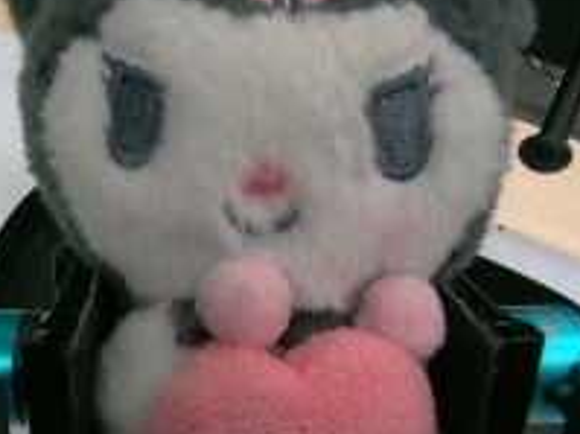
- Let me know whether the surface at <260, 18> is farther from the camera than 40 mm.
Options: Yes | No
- Yes
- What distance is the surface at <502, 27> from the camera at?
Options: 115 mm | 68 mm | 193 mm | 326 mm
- 68 mm
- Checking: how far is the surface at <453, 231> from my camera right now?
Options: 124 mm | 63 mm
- 63 mm
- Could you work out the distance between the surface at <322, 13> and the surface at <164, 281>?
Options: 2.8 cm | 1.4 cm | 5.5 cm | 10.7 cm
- 2.8 cm
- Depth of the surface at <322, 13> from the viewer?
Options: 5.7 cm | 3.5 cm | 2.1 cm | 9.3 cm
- 5.7 cm
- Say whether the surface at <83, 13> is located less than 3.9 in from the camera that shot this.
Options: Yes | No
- Yes
